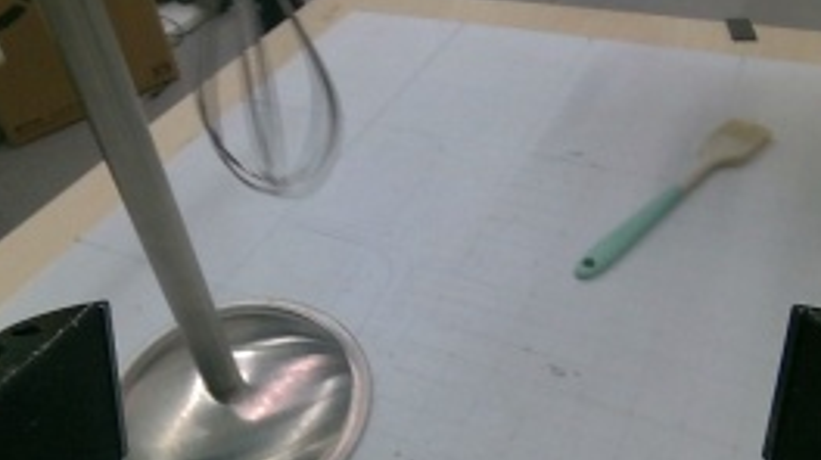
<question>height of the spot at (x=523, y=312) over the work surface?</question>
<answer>It's 0.0 inches up.</answer>
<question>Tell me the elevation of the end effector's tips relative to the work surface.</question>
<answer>I'd estimate 7.9 inches.</answer>
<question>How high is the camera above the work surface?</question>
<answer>The camera is at 11.3 inches.</answer>
